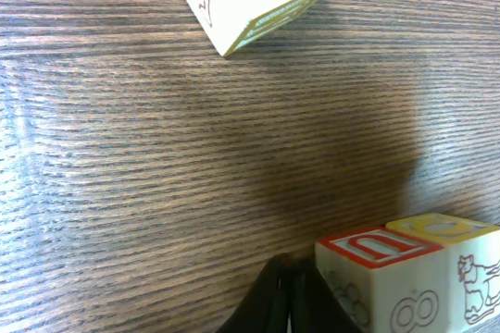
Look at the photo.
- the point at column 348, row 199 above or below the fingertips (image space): Above.
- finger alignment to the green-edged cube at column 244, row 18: Left 0.9 centimetres, then up 7.3 centimetres.
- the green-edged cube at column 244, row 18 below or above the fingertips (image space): Above.
